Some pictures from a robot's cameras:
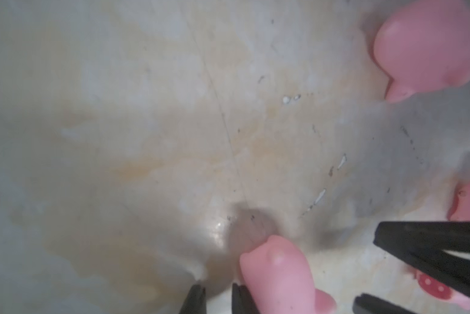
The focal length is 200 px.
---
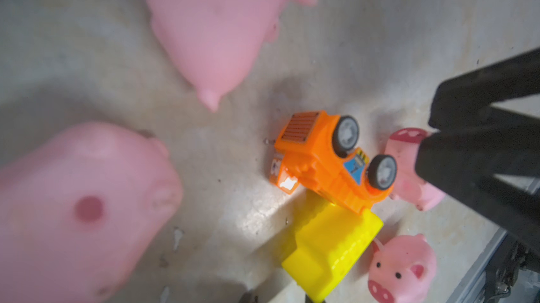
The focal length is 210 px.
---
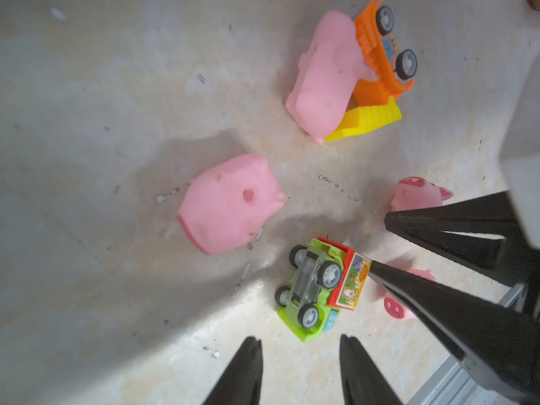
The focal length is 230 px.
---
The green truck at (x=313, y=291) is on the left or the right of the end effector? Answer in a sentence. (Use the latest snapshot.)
That's right.
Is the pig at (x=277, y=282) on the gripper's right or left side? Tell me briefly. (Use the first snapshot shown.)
Hmm, right.
